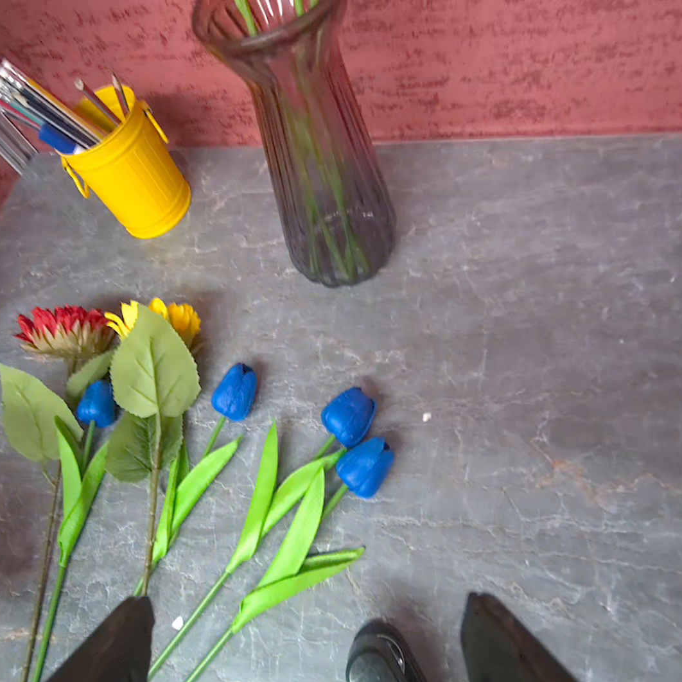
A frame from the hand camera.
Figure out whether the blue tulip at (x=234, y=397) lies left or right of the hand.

I'm going with left.

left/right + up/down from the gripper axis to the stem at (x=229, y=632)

To center the stem at (x=229, y=632) on the tool axis, the gripper moves 2.1 in to the left and 8.1 in down.

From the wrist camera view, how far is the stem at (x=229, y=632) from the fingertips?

Approximately 10.0 in.

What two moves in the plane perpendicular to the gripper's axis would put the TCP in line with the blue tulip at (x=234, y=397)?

It's 2.3 in to the left and 3.5 in down.

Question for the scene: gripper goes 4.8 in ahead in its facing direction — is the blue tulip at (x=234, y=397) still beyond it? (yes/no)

yes

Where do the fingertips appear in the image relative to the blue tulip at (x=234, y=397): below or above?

In the image, the fingertips are below the blue tulip at (x=234, y=397).

